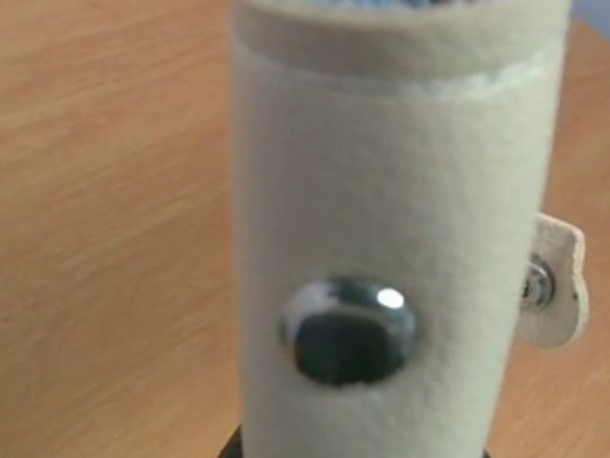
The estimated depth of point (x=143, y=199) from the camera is 47.4 centimetres.
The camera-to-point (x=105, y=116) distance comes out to 51.4 centimetres.
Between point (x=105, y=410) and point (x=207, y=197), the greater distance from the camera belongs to point (x=207, y=197).
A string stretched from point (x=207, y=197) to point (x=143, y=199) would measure 3.8 centimetres.
